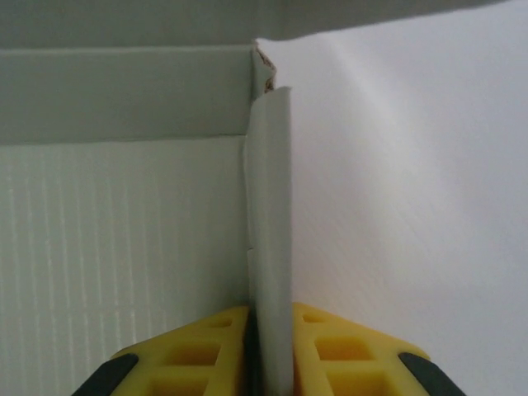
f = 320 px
The grey corrugated card box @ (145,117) lies roughly seven centimetres from the fingertips.
